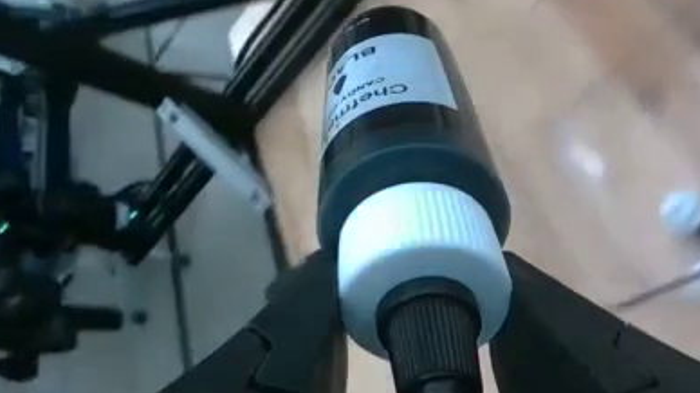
Find the real distance, not the image one, between pixel column 567, row 199 and the white collar at pixel column 421, row 251. (in inches)
12.3

Find the real distance, not the image one, between pixel column 578, row 107 and pixel column 415, row 188. (in inches)
12.7

Find the real distance, not the image one, between pixel column 580, row 329 and pixel column 672, row 56. (in inches)
12.9

Find the real distance, not the image one, between pixel column 504, row 53 and pixel column 603, row 35. (in inches)
3.0

Is the white collar at pixel column 421, row 251 more than 8.1 in from where the picture was taken? (Y/N)
N

Of pixel column 580, row 329 and pixel column 504, row 53, which sits deeper in the scene?
pixel column 504, row 53

Find out if pixel column 415, row 188 is farther than 5.9 in from the camera
(Y/N)
N

